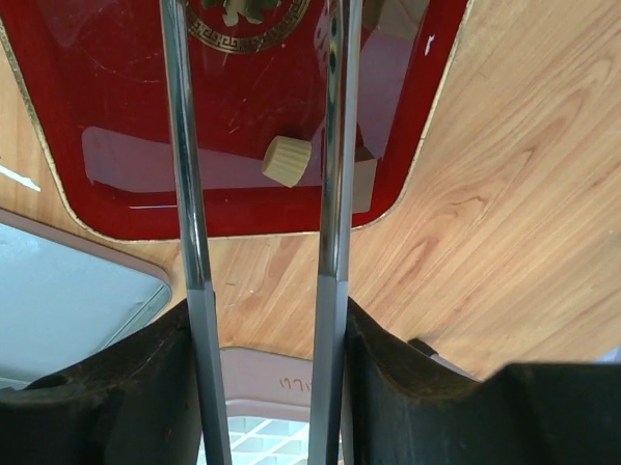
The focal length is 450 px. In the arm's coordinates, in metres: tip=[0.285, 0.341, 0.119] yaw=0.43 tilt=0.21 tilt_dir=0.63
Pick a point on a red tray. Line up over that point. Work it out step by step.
Red tray: at (82, 44)
Spot straight below the gripper: (272, 300)
Offset right in the picture ≈ -0.055 m
Offset up in the picture ≈ 0.050 m
Picture right, in the arm's axes = (cos(yaw), sin(yaw)) = (cos(0.43), sin(0.43)) = (0.909, 0.417)
Picture up, in the arm's axes = (-sin(yaw), cos(yaw)) = (-0.417, 0.909)
Move = offset right × picture right + offset up × picture up = -0.055 × (0.909, 0.417) + 0.050 × (-0.417, 0.909) = (-0.071, 0.023) m
Target = tip + move = (0.285, 0.341) + (-0.071, 0.023) = (0.214, 0.364) m
Distance to move = √((-0.071)² + 0.023²) = 0.075 m
Lined up before moving (within 0.02 m)? 0.075 ≥ 0.02, so no
